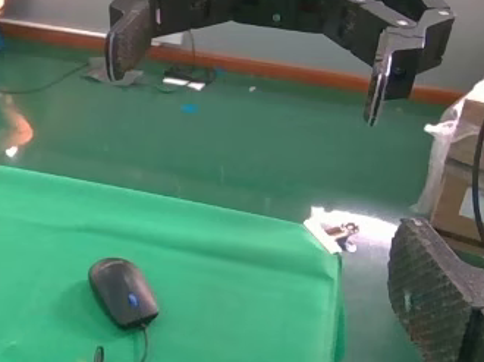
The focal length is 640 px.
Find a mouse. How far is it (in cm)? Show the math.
Pixel: (116, 279)
Edge pixels: (101, 305), (146, 280)
Span in the image = sqrt((146 - 101)^2 + (305 - 280)^2) = 51 px
True span: about 6.0 cm
Depth = focal length * true span / span in the image = 640 * 6.0 / 51 = 75.3 cm
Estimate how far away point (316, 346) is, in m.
0.696
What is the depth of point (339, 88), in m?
3.481
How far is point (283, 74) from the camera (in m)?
3.585
